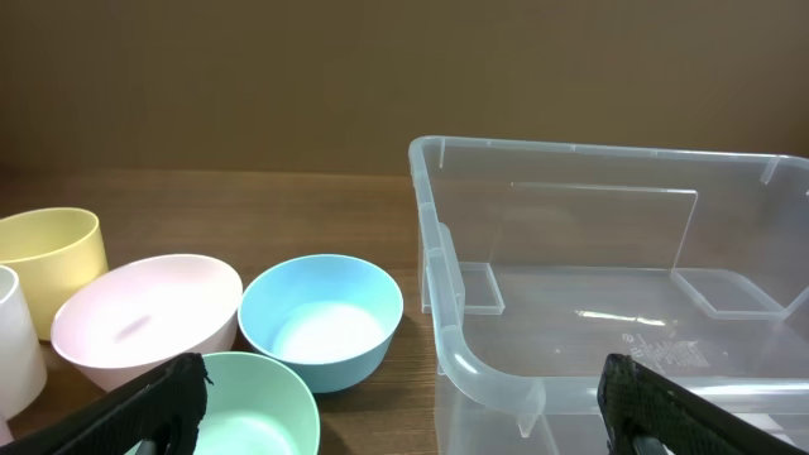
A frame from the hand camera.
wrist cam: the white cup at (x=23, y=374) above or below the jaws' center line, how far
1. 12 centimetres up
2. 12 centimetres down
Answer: 2.
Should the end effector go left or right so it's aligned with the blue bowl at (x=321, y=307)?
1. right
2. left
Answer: 2.
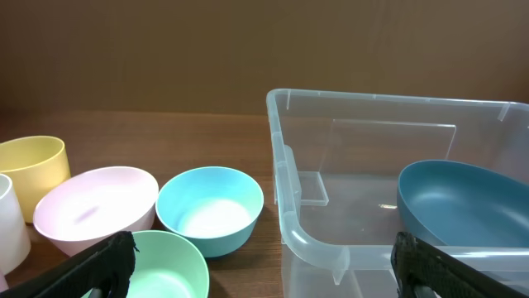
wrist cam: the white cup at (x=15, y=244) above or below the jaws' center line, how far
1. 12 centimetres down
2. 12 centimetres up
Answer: 1.
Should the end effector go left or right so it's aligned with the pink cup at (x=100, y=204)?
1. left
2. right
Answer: 1.
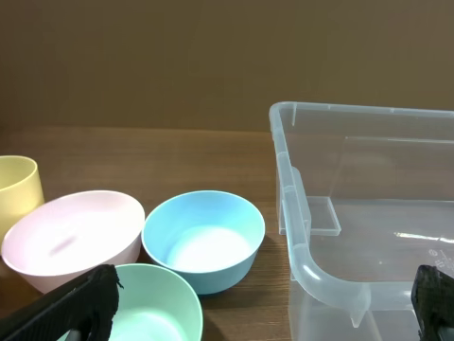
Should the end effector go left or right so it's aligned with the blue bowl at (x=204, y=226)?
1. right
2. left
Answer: 2.
